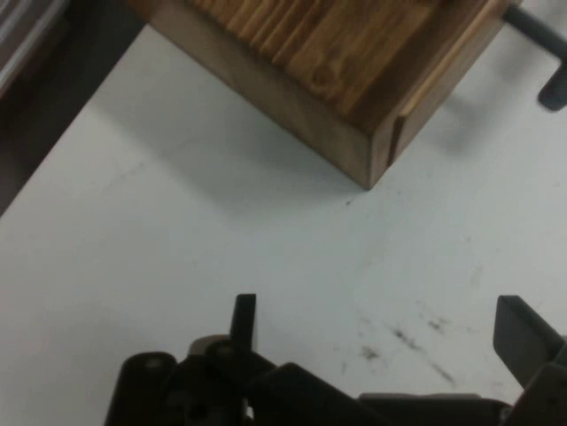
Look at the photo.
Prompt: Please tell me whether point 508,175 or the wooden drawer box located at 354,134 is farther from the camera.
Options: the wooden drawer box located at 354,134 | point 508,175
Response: point 508,175

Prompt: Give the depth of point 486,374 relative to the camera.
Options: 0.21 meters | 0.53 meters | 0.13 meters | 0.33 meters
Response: 0.33 meters

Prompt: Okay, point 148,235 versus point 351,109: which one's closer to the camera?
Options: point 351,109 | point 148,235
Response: point 351,109

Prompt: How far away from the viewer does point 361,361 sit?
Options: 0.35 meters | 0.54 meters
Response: 0.35 meters

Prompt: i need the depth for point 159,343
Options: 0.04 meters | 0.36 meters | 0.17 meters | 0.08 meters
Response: 0.36 meters

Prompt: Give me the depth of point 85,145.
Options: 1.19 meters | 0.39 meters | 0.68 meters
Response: 0.39 meters

